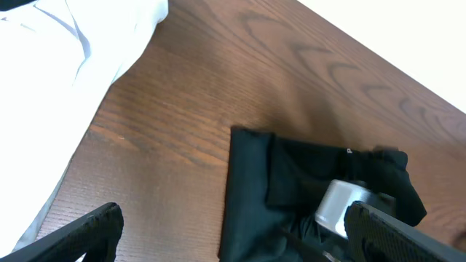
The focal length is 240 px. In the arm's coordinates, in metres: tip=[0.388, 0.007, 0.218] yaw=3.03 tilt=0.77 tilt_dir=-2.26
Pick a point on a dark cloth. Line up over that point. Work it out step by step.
Dark cloth: at (284, 169)
Where the gripper would land: (149, 184)
Offset right in the image ~ 0.185 m
Offset up in the image ~ 0.019 m
Image right, in the arm's axes = (cos(yaw), sin(yaw)) = (cos(3.03), sin(3.03)) = (-0.994, 0.111)
Image up, in the arm's axes = (-sin(yaw), cos(yaw)) = (-0.111, -0.994)
Move = offset right * image right + offset up * image up = 0.185 * (-0.994, 0.111) + 0.019 * (-0.111, -0.994) = (-0.186, 0.002) m
Target = tip + move = (0.388, 0.007) + (-0.186, 0.002) = (0.202, 0.009) m
Distance to move = sqrt((-0.186)**2 + 0.002**2) = 0.186 m
Lined up already (within 0.02 m)? 0.186 >= 0.02, so no
